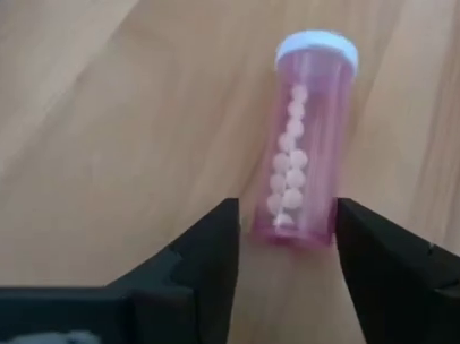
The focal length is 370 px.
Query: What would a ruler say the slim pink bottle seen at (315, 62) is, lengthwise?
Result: 6.3 cm
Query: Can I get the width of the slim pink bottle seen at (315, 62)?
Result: 2.1 cm
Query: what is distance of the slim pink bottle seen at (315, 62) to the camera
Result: 11.1 cm
